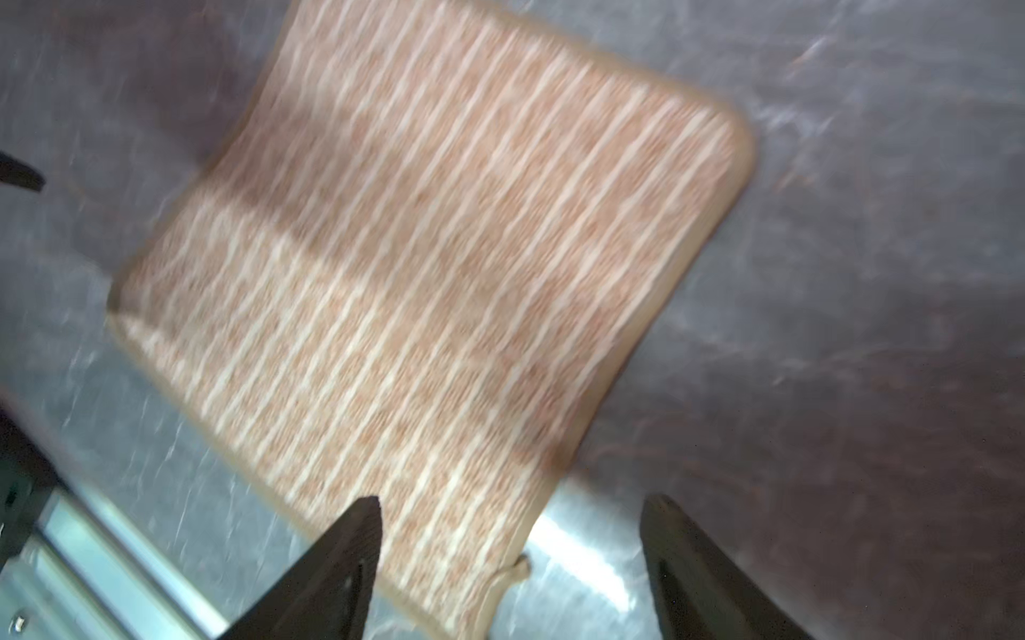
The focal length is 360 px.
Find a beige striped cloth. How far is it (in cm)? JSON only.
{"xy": [396, 292], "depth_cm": 17.5}
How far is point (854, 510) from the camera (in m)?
0.133
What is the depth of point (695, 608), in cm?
7.6
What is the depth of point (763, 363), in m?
0.142
